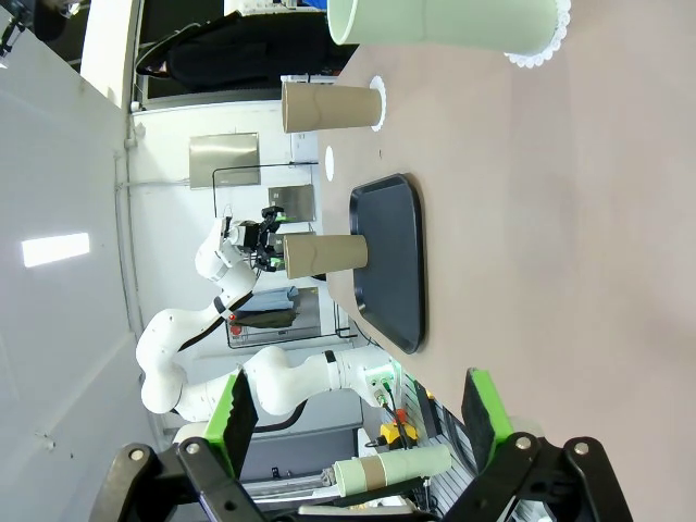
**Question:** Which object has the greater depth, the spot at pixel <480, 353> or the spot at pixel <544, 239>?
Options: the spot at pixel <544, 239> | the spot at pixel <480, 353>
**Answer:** the spot at pixel <480, 353>

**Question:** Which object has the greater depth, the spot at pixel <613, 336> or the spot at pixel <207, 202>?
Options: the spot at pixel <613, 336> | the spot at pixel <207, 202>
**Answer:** the spot at pixel <207, 202>

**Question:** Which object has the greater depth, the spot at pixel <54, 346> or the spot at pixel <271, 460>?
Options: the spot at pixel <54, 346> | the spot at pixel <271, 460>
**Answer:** the spot at pixel <271, 460>

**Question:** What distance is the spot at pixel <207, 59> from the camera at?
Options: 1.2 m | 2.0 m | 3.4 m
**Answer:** 2.0 m

